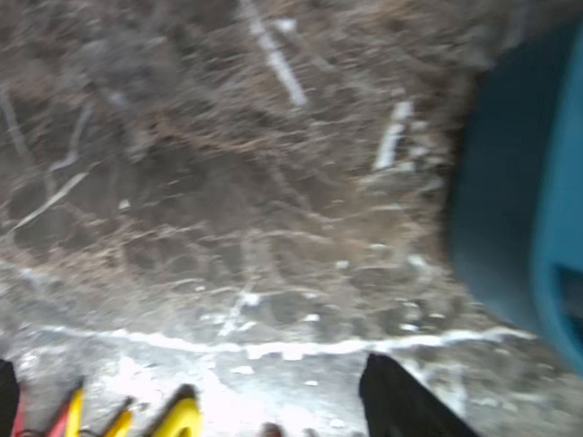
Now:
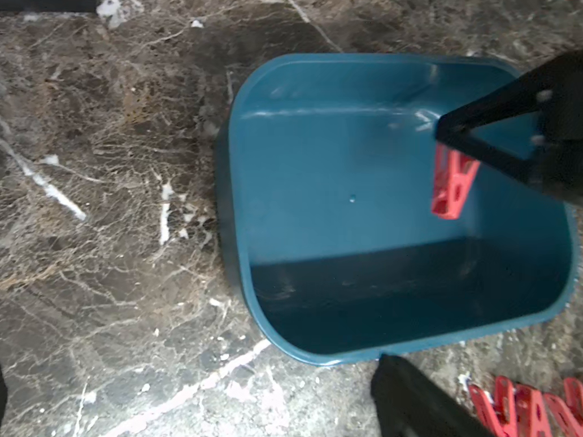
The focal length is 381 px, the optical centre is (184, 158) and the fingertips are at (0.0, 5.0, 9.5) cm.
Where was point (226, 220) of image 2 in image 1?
[493, 176]
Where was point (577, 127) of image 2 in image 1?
out of view
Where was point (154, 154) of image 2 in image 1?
[402, 61]
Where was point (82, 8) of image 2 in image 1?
out of view
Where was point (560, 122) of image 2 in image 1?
out of view
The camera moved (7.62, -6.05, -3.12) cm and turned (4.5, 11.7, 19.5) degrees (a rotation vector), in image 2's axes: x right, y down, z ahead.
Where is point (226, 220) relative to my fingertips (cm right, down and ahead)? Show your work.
Match in image 1: (493, 176)
Lens distortion: small
Corrected for the turn = (493, 176) rotated by (-4.5, -11.7, -19.5) degrees = (376, 122)
Shift in x = 376 - 226 = 150 px
Pixels from centre = 376 - 184 = 192 px
Depth = (focal length * move right - pixels from centre * move ahead) / shift = (381 * 7.62 - 192 * (-3.12)) / 150 = (2903.22 - (-599.04)) / 150 = 3502.26 / 150 = 23.3 cm
Right of the camera: about 2.6 cm
Down from the camera: about 3.6 cm
From the fingertips = (right, down, depth) - fingertips = (2.6, 3.6, 23.3) - (0.0, 5.0, 9.5) = (2.6, -1.4, 13.8) cm
Would the fingertips close on that exact spot? no
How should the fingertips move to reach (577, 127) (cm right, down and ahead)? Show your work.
Match in image 1: out of view, so can't triangulate
Estimated depth: about 15.6 cm
Right of the camera = (x - centre x) * depth / focal length = (577 - 184) * 15.6 / 381 = 16.1 cm
Down from the camera = (y - centre y) * depth / focal length = (127 - 158) * 15.6 / 381 = -1.3 cm
From the fingertips = (right, down, depth) - fingertips = (16.1, -1.3, 15.6) - (0.0, 5.0, 9.5) = (16.1, -6.3, 6.1) cm
Would the fingertips close on that exact spot? no
